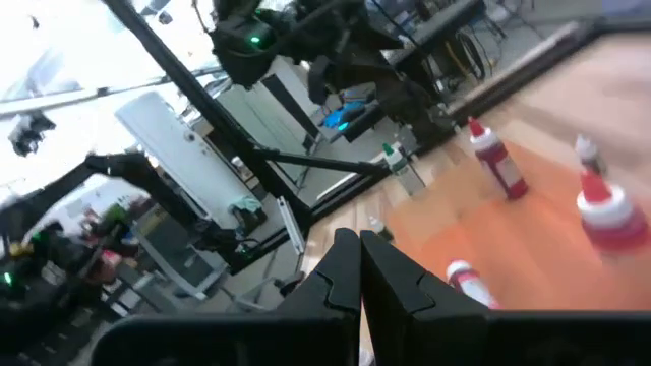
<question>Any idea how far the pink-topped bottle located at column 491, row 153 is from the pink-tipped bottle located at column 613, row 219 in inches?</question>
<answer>7</answer>
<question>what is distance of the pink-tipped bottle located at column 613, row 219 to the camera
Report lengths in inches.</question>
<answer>8</answer>
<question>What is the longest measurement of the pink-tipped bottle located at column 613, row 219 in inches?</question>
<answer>2</answer>
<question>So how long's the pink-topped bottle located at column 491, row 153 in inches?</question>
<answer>5</answer>
